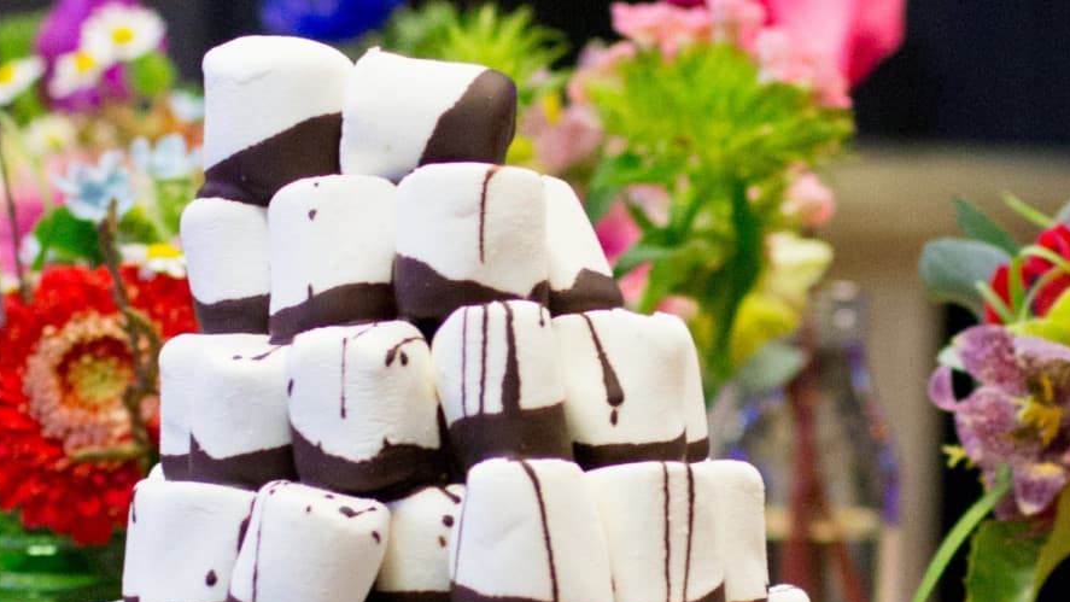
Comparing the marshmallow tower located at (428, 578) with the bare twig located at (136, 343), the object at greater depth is the bare twig.
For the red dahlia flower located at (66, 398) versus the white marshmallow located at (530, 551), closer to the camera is the white marshmallow.
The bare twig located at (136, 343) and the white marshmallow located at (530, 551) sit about 21.0 centimeters from each other.
